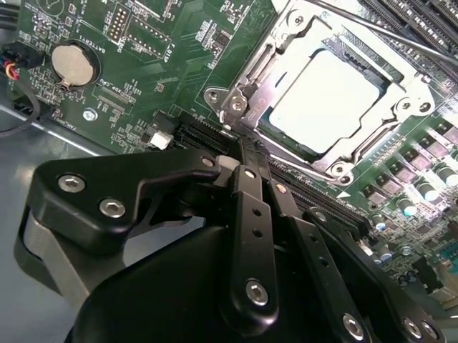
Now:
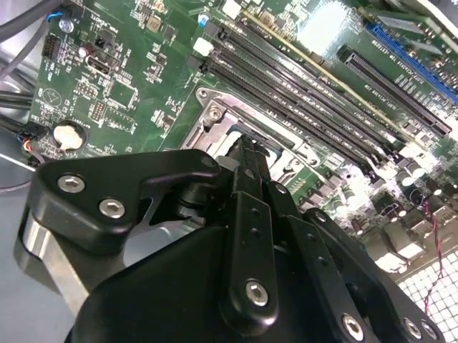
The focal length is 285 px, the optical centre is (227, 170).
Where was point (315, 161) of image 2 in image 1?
[428, 105]
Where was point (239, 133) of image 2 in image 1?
[328, 56]
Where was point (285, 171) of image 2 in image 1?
[383, 121]
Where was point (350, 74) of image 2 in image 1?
out of view
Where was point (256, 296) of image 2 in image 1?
on the gripper
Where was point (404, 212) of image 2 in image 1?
out of view
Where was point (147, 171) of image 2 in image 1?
on the gripper
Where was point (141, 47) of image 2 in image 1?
out of view
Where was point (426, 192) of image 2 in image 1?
out of view
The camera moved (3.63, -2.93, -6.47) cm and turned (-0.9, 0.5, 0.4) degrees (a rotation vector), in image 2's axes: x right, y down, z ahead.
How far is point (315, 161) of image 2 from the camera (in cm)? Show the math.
In image 1: (428, 105)
Lens distortion: small
Without the rotation = (428, 105) rotated by (0.9, -0.5, -0.4) degrees = (425, 99)
Disparity in x = 425 - 315 = 110 px
Pixels from centre = 425 - 227 = 198 px
Depth = (focal length × move right - pixels from centre × move ahead) / disparity = (285 × 3.63 - 198 × (-6.47)) / 110 = (1034.55 - (-1281.06)) / 110 = 2315.61 / 110 = 21.1 cm
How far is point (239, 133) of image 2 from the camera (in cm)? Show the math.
In image 1: (328, 56)
Lens distortion: small
Without the rotation = (328, 56) rotated by (0.9, -0.5, -0.4) degrees = (325, 50)
Disparity in x = 325 - 239 = 86 px
Pixels from centre = 325 - 227 = 98 px
Depth = (focal length × move right - pixels from centre × move ahead) / disparity = (285 × 3.63 - 98 × (-6.47)) / 86 = (1034.55 - (-634.06)) / 86 = 1668.61 / 86 = 19.4 cm
